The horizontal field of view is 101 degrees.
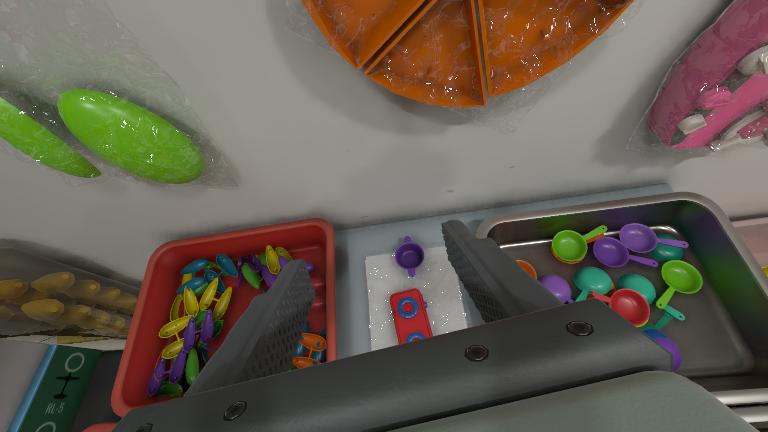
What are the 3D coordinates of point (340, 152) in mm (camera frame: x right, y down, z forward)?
(-48, -70, 353)

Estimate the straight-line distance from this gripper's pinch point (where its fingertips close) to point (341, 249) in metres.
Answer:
0.308

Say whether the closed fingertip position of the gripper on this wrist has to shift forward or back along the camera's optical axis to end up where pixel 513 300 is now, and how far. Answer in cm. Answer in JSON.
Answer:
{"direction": "back", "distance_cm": 9.0}

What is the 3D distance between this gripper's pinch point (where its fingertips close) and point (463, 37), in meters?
0.169

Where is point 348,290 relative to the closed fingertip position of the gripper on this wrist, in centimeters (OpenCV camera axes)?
(-4.6, 8.0, 26.9)

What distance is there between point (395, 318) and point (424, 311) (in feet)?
0.123

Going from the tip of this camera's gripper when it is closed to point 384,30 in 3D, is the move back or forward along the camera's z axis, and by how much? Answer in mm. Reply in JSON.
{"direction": "forward", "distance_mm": 24}

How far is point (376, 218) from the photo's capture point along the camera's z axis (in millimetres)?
492

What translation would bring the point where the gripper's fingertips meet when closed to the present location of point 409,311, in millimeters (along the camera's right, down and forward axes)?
(36, 96, 221)

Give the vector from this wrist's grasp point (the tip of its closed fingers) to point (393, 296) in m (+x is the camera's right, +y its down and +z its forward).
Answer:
(0.016, 0.080, 0.234)

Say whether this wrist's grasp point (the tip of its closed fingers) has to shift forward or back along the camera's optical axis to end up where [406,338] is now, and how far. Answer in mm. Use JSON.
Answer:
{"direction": "forward", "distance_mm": 207}

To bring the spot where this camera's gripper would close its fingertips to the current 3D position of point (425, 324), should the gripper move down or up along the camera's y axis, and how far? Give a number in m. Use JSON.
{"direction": "down", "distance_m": 0.109}

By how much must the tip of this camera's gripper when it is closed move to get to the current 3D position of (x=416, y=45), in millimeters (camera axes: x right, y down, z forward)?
(27, -147, 46)

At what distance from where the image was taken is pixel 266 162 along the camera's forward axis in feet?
1.172

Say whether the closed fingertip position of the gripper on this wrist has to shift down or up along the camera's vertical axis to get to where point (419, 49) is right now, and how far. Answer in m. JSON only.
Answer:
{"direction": "up", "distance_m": 0.146}

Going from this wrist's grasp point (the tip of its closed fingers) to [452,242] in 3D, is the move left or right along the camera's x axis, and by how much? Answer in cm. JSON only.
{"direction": "right", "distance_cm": 3.7}

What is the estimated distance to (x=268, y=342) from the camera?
117 mm

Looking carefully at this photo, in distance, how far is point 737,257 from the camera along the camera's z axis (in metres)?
0.357

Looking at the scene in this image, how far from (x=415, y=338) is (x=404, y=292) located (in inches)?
2.28

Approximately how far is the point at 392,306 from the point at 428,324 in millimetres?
50
